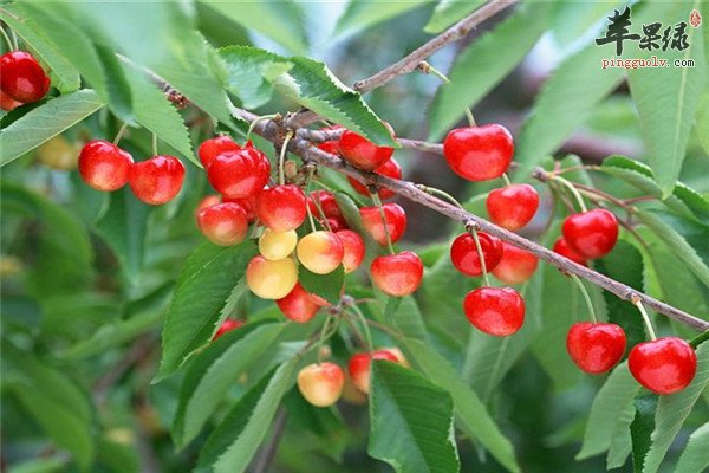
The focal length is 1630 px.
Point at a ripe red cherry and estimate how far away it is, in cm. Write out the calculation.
Pixel: (479, 151)
Opposite edges: (443, 153), (513, 150)
Size in the image = √((513 − 443)² + (153 − 150)²) = 70 px
True size ≈ 2.3 cm
Distance = focal length × true size ÷ size in the image = 1630 × 2.3 ÷ 70 = 53.6 cm
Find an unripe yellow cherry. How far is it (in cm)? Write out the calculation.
Pixel: (271, 277)
Opposite edges: (246, 277), (297, 277)
Size in the image = 297 − 246 = 51 px
True size ≈ 1.7 cm
Distance = focal length × true size ÷ size in the image = 1630 × 1.7 ÷ 51 = 54.3 cm
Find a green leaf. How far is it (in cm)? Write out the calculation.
Pixel: (200, 300)
Opposite edges: (156, 381), (245, 241)
Size in the image = √((245 − 156)² + (381 − 241)²) = 166 px
True size ≈ 5.5 cm
Distance = focal length × true size ÷ size in the image = 1630 × 5.5 ÷ 166 = 54.0 cm
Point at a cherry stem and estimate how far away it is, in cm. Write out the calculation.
Pixel: (383, 220)
Opposite edges: (375, 193), (392, 253)
Size in the image = √((392 − 375)² + (253 − 193)²) = 62 px
True size ≈ 2.1 cm
Distance = focal length × true size ÷ size in the image = 1630 × 2.1 ÷ 62 = 55.2 cm
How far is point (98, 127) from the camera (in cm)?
70.5
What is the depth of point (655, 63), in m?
0.45
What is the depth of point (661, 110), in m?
0.45
